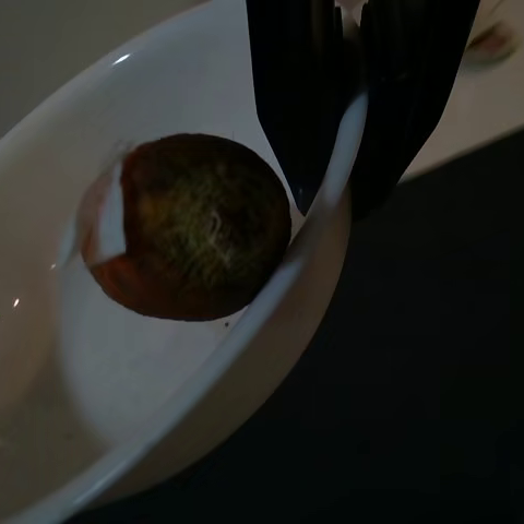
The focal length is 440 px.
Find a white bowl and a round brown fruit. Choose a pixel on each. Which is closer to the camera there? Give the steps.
White bowl: pixel (85, 399), depth ≈ 14.2 cm
Round brown fruit: pixel (206, 210), depth ≈ 7.0 cm
Comparison: 7.0 < 14.2
Closer: round brown fruit
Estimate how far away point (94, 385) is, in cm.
14.2
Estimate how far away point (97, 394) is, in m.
0.140
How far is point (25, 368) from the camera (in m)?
0.153
